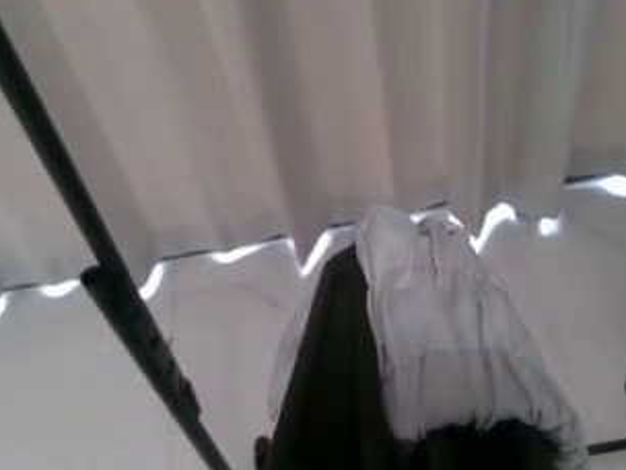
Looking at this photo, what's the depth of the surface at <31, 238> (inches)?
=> about 59.5 in
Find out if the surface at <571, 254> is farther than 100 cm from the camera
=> yes
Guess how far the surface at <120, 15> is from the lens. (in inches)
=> about 46.0 in
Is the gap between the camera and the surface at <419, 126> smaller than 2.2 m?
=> yes
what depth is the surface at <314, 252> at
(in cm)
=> about 153.5 cm
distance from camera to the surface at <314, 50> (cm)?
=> about 125.1 cm
